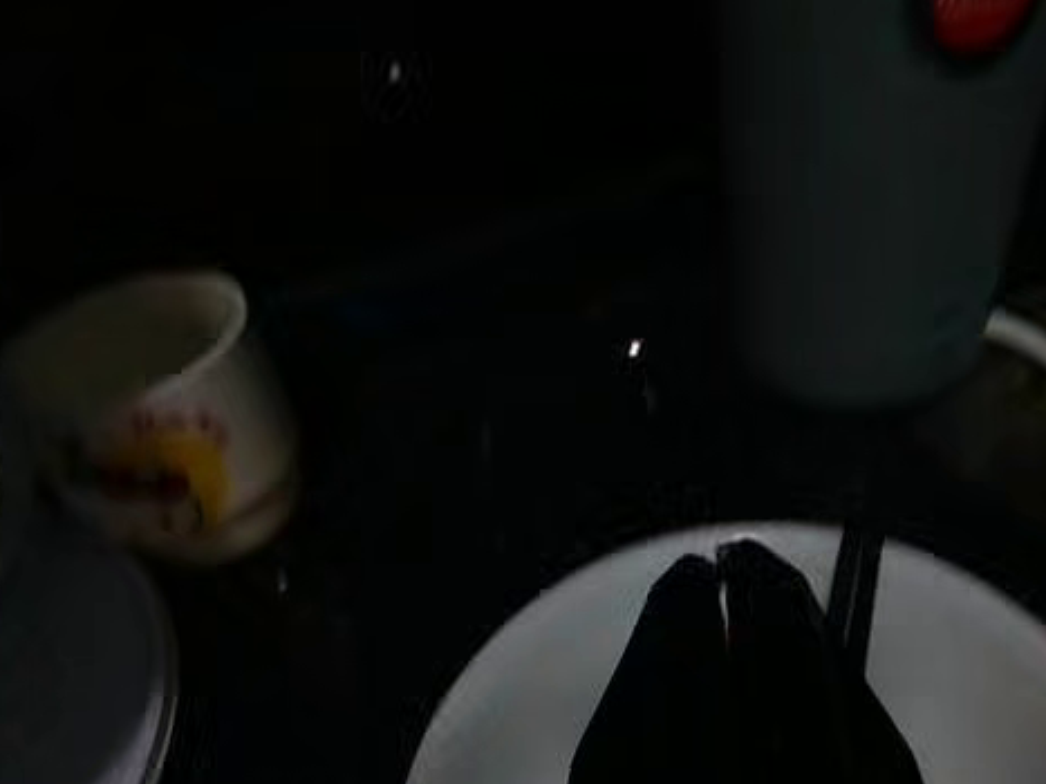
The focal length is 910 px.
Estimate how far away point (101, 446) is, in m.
0.27
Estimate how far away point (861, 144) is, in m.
0.28
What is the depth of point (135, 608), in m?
0.29
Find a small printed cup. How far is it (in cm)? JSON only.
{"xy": [166, 440], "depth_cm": 28.0}
